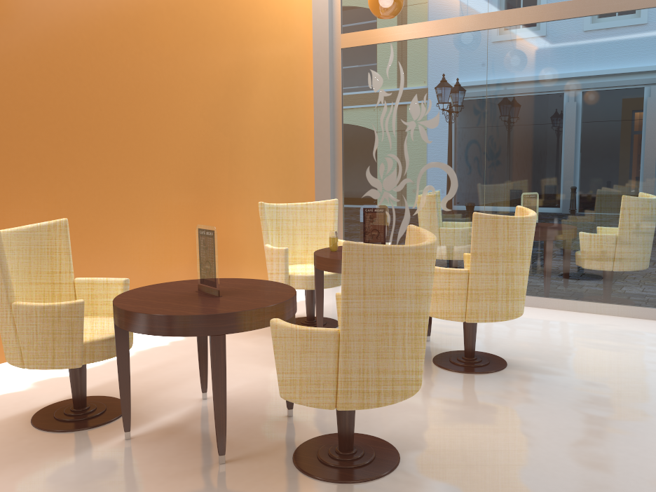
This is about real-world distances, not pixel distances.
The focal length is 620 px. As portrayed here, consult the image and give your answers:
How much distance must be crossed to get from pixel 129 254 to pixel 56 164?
34.1 inches

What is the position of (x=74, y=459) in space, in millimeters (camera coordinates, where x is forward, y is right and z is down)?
(2785, -1135, 956)

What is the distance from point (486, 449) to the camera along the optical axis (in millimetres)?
2827

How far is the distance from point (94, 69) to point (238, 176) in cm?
166

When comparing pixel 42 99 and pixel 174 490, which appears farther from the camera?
pixel 42 99

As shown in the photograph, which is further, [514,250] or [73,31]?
[73,31]

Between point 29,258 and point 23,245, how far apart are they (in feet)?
0.26

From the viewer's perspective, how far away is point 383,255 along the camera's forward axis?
2.28m

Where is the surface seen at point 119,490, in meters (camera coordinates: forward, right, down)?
(2.51, -0.84, 0.99)

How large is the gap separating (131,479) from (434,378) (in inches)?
74.4

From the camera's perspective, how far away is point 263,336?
4.80 meters

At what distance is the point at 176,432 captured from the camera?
306 cm

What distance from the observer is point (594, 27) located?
16.8 ft

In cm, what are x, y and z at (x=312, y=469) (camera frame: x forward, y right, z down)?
(264, -7, 95)

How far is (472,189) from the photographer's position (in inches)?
230

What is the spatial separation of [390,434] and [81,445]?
146cm

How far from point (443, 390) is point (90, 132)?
291cm

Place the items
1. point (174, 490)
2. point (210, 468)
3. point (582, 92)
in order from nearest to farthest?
point (174, 490), point (210, 468), point (582, 92)

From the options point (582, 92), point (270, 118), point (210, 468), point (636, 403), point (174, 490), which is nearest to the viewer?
point (174, 490)

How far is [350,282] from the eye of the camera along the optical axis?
228 cm

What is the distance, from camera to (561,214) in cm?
543

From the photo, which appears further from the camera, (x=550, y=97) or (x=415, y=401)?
(x=550, y=97)

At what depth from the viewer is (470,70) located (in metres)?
5.72
